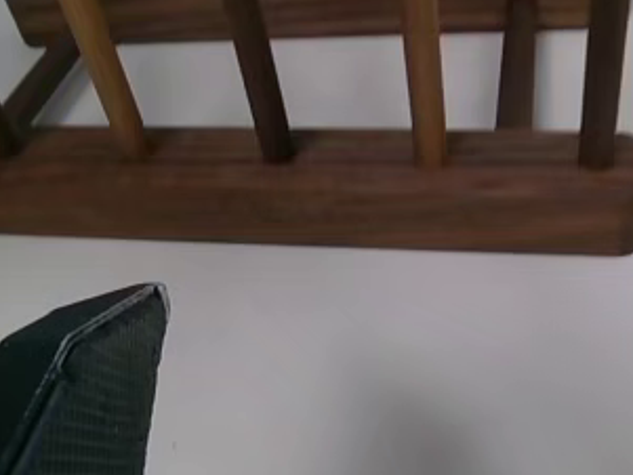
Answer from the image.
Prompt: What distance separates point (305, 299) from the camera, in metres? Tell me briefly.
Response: Point (305, 299) appears at a camera distance of 0.195 m.

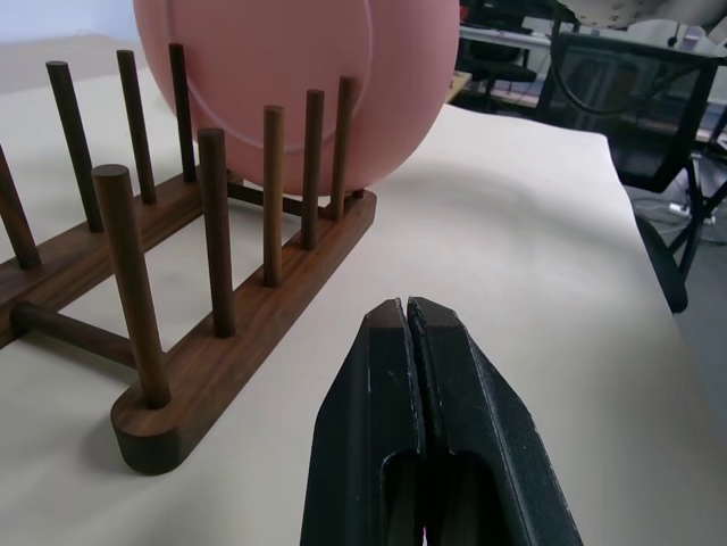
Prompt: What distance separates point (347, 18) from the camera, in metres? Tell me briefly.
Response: Point (347, 18) appears at a camera distance of 0.216 m.

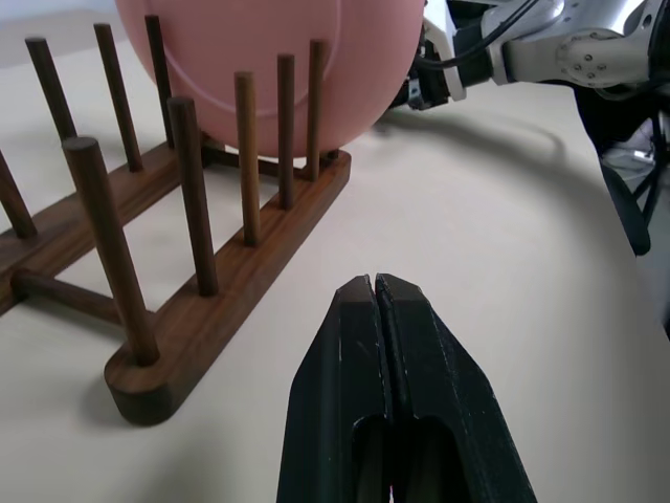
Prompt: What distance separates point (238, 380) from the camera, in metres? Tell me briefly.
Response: Point (238, 380) appears at a camera distance of 0.164 m.

